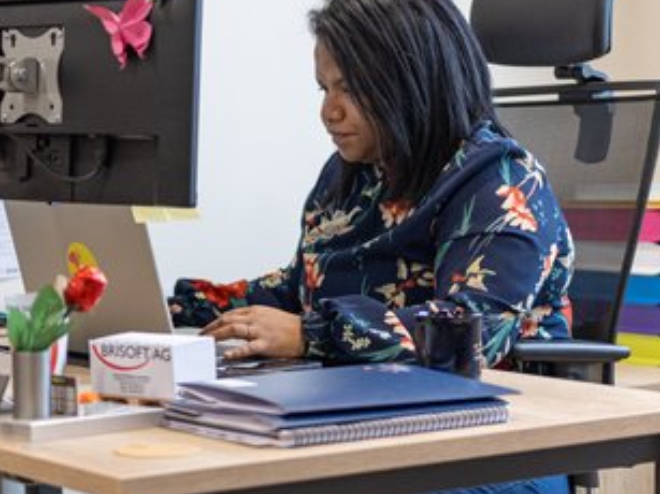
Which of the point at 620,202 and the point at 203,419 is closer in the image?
the point at 203,419

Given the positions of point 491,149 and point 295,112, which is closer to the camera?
point 491,149

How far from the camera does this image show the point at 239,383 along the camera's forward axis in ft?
5.06

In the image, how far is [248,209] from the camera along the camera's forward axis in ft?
10.0

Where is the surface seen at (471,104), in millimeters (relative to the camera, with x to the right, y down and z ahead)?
(183, -185, 2183)

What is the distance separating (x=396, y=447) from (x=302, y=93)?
5.67ft

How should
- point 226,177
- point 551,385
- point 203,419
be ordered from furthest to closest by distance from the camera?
point 226,177, point 551,385, point 203,419

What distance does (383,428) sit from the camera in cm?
149

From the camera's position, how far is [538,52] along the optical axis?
2.45m

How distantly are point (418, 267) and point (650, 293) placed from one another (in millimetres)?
1103

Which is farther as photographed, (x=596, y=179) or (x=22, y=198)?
(x=596, y=179)

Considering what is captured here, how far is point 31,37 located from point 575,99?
100cm

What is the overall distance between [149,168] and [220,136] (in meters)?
1.23

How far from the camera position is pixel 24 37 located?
1.90 m

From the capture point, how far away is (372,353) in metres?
1.87

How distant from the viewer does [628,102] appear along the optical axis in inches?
100

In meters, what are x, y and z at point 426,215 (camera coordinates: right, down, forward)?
(0.12, -0.04, 2.09)

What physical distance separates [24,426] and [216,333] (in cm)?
46

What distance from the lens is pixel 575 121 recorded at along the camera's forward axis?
260 cm

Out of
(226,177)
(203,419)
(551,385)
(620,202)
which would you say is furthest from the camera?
(226,177)

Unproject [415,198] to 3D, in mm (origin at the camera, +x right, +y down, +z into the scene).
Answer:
(110, -62, 2162)

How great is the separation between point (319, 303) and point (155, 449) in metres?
0.66

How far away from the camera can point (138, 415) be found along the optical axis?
5.10ft
